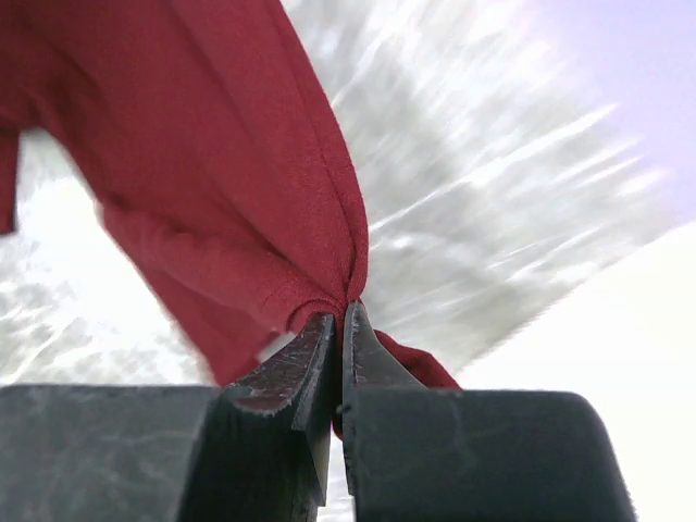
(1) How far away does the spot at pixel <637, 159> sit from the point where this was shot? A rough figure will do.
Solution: 48 centimeters
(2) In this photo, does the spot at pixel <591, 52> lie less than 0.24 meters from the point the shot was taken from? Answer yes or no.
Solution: No
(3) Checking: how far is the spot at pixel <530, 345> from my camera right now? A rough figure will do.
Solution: 45 centimeters
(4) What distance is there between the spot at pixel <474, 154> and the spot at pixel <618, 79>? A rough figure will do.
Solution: 17 centimeters
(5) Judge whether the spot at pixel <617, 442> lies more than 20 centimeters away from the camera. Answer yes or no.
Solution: Yes
